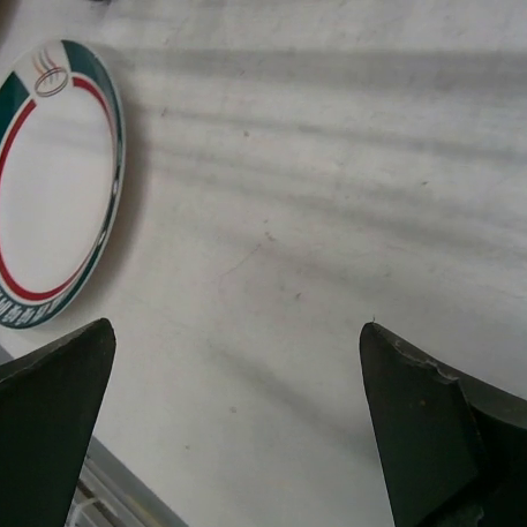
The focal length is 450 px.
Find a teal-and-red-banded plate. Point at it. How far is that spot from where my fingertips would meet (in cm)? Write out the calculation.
Where the fingertips would meet: at (236, 334), depth ~ 14.9 cm
Teal-and-red-banded plate: at (43, 173), depth ~ 33.1 cm
Ahead = object depth - fingertip depth = 33.1 - 14.9 = 18.2 cm
Right of the fingertips ~ -15.0 cm
Down from the fingertips ~ -9.8 cm
Total distance = sqrt(ahead**2 + right**2 + down**2) = sqrt(18.2**2 + (-15.0)**2 + (-9.8)**2) = 25.5 cm
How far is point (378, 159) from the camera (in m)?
0.190
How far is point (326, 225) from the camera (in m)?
0.202
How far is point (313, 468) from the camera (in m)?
0.196
